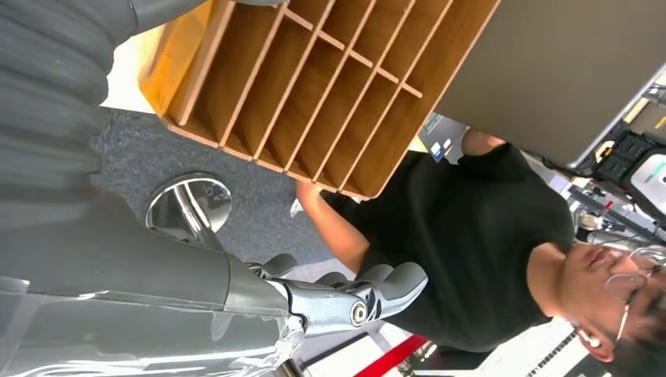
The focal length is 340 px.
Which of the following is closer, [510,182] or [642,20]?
[642,20]

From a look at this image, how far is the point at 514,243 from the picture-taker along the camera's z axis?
68.8cm

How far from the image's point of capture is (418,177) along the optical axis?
0.829 meters

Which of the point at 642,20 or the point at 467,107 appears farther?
the point at 467,107

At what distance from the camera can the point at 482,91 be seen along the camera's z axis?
299 millimetres

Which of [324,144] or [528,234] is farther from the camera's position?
[528,234]

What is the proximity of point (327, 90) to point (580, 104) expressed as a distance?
0.594ft

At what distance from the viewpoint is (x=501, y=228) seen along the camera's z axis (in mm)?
698

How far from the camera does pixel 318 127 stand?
10.17 inches

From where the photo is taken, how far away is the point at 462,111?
314mm

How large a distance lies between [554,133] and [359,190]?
0.155 meters

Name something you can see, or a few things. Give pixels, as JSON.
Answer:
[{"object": "person", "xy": [487, 236]}]

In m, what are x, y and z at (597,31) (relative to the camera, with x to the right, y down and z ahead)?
(0.181, -0.110, 0.229)

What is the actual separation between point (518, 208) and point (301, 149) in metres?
0.616

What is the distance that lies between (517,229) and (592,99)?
0.524 metres

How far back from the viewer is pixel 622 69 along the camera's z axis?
0.219 m

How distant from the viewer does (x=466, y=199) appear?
0.742 metres

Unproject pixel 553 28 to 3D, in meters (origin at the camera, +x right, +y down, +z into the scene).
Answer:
(0.166, -0.123, 0.250)
